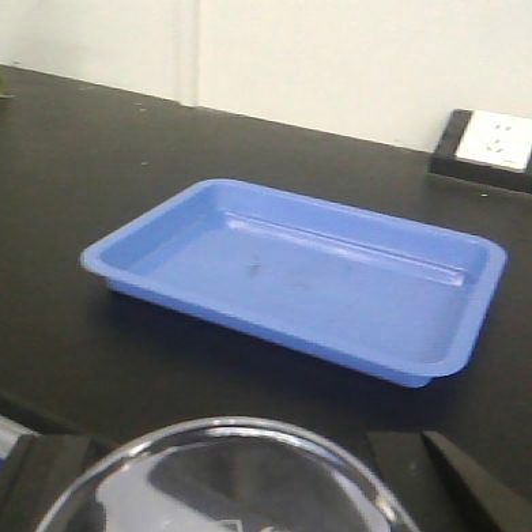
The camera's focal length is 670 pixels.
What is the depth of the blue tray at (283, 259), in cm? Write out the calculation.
Real size ≈ 32.5 cm
Edges: (146, 214), (480, 324)
Apparent size = √((480 − 146)² + (324 − 214)²) = 352 px
Depth = focal length × real size / apparent size = 670 × 32.5 / 352 = 61.9 cm
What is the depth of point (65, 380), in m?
0.487
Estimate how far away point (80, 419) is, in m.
0.452
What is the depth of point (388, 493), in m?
0.101
